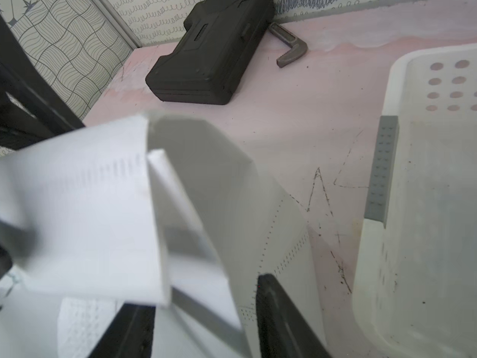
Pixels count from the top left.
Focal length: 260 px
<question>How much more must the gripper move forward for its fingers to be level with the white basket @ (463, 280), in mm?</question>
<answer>65 mm.</answer>
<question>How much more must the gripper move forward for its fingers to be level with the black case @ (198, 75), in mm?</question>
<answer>351 mm.</answer>
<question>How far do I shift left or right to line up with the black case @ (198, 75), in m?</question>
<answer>Left 0.012 m.</answer>
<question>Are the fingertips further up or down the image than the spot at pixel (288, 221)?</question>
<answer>Down.</answer>
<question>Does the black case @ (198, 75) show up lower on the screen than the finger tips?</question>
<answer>No.</answer>
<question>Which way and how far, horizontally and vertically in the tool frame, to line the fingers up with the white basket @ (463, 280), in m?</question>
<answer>Right 0.191 m and down 0.080 m.</answer>
